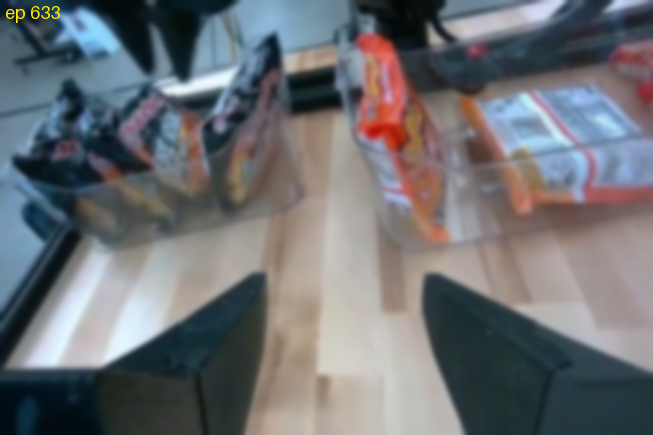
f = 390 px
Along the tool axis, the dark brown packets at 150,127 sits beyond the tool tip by 28 cm.
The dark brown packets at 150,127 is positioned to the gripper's left.
